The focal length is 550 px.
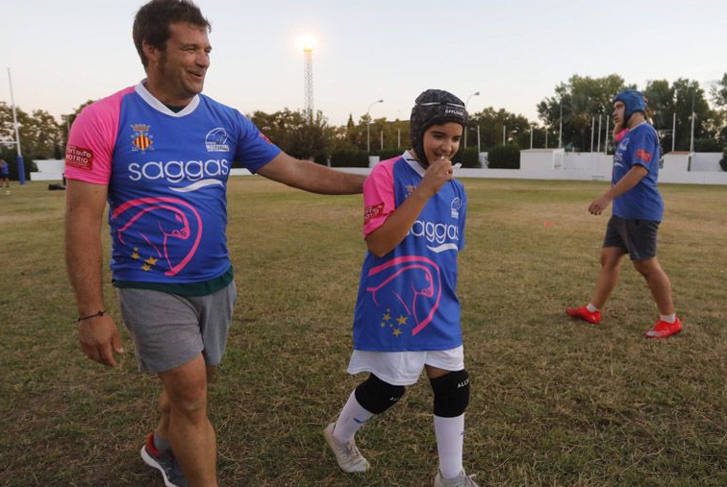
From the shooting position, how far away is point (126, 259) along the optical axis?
2.21m

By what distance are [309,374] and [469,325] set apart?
180cm

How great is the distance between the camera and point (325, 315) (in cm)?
577

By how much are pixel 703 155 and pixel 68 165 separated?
54.5m

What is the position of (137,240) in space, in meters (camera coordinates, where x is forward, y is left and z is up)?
(2.19, 0.87, 0.01)

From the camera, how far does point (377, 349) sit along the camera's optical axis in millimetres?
2413

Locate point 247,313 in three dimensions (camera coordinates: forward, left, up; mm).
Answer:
(5901, 1225, -753)

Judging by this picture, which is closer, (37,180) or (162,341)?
(162,341)

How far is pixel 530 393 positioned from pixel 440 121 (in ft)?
7.40

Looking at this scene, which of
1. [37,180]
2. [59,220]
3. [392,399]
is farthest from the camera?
[37,180]

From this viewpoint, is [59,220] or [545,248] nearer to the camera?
[545,248]

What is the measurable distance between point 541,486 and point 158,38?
8.79 ft

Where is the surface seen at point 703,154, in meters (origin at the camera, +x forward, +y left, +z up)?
(46.41, -29.80, 7.84)

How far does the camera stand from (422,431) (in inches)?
129

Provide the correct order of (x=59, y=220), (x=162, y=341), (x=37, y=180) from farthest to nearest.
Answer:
(x=37, y=180) → (x=59, y=220) → (x=162, y=341)

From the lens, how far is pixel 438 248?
97.1 inches

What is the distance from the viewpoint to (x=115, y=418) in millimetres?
3612

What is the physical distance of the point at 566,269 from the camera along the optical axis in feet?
25.5

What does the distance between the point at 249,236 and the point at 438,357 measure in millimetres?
9582

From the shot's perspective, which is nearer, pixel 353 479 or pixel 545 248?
pixel 353 479

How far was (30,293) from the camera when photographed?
22.9 ft

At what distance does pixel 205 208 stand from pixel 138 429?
6.15 feet

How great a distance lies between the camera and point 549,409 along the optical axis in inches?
136
